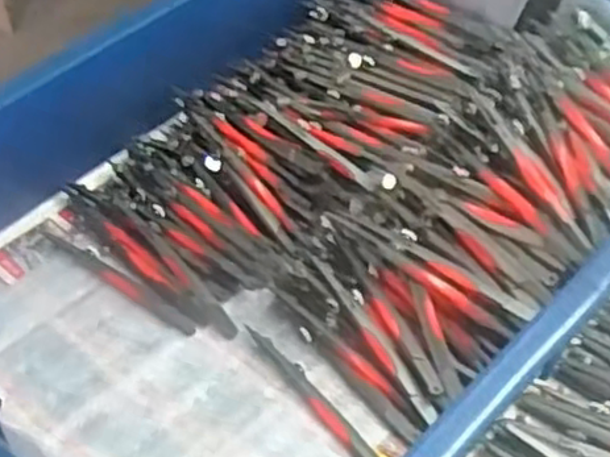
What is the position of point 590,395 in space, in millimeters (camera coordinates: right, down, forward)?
(124, 75, 390)

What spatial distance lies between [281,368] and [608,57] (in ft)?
0.801

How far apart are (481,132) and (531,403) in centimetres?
13.3

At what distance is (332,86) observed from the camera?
19.86 inches

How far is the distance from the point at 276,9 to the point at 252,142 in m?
0.141

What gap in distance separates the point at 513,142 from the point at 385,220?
69 millimetres

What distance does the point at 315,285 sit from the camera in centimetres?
41.1

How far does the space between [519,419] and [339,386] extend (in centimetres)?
7.9

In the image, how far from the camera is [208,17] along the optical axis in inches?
20.76

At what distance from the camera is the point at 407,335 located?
387 mm

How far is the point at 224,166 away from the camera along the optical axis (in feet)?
1.517

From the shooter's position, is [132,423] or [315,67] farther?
[315,67]

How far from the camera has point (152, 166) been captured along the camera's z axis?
1.536 ft

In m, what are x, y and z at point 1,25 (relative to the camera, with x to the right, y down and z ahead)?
(-0.599, -0.398, 1.651)

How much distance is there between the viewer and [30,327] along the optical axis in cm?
40.1

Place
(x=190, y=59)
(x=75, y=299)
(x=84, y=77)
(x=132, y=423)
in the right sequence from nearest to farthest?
1. (x=132, y=423)
2. (x=75, y=299)
3. (x=84, y=77)
4. (x=190, y=59)

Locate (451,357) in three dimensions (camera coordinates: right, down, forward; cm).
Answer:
(6.2, 5.7, 38.0)

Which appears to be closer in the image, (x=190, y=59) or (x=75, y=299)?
(x=75, y=299)

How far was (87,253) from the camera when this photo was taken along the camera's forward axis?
1.421 ft

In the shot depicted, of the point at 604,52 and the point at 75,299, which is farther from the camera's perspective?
the point at 604,52

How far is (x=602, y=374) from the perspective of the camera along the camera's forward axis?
397 mm

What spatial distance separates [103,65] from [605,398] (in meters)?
0.306

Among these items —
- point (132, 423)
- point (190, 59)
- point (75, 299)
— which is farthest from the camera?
point (190, 59)
